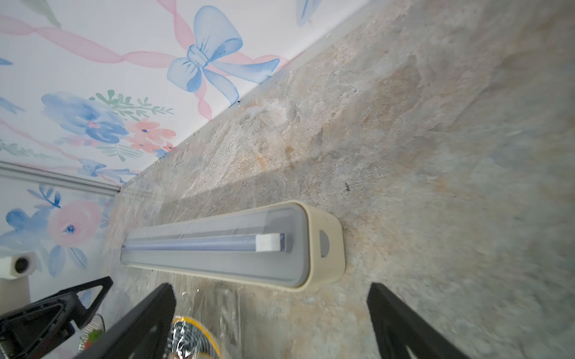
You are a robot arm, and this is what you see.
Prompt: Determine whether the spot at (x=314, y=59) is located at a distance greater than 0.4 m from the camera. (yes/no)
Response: No

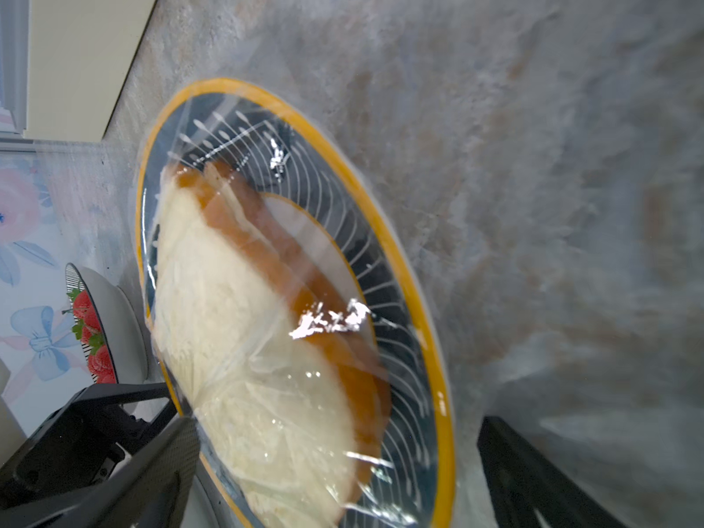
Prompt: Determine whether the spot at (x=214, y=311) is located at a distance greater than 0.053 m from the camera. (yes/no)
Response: Yes

